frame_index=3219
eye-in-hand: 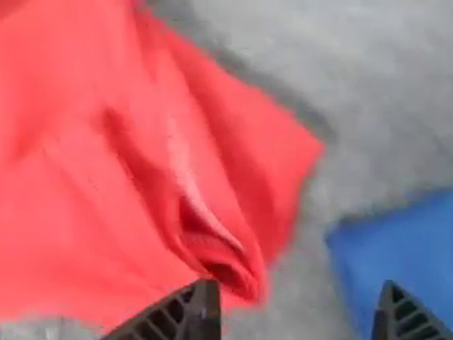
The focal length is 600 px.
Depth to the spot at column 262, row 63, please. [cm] Maybe 26.5 centimeters.
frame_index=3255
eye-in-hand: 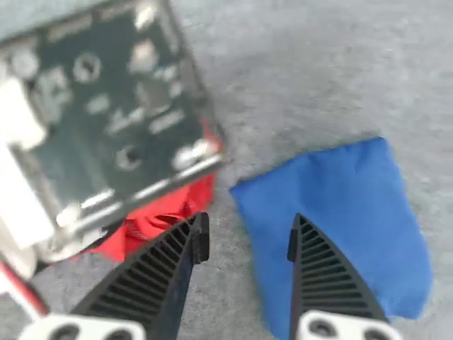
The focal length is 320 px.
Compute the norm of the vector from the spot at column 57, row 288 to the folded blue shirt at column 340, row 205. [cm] Straight line: 22.9 centimeters.
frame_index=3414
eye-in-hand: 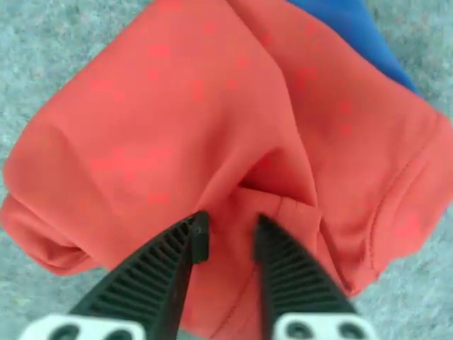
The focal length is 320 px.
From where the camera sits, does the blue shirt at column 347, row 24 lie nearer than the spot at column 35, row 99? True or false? true
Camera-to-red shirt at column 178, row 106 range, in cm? Somewhere near 13.0 centimeters.
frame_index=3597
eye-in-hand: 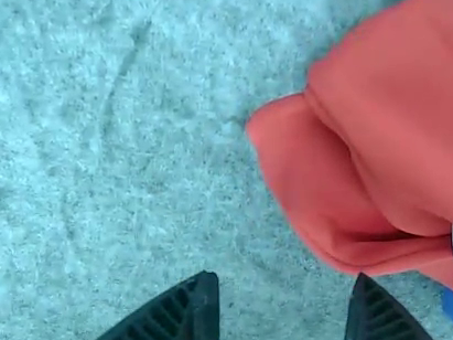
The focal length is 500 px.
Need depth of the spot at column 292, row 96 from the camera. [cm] Roughly 14.9 centimeters.
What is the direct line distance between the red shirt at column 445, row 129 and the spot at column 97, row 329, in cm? It's about 16.7 centimeters.
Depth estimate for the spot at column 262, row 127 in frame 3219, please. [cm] Its depth is about 24.6 centimeters.
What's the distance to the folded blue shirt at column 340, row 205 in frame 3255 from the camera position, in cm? Approximately 26.1 centimeters.
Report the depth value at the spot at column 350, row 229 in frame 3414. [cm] About 14.2 centimeters.
